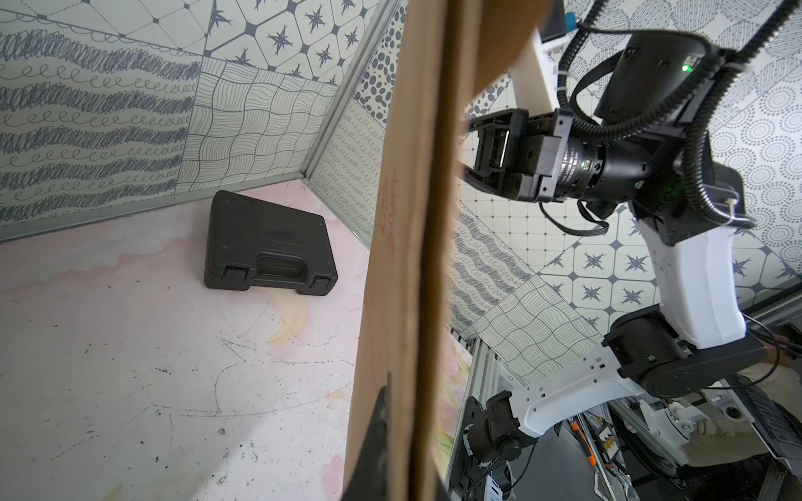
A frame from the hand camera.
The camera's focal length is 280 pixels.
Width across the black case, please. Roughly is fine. The true width of the black case is 9 inches.
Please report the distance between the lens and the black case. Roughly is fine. The black case lies at roughly 21 inches from the camera.
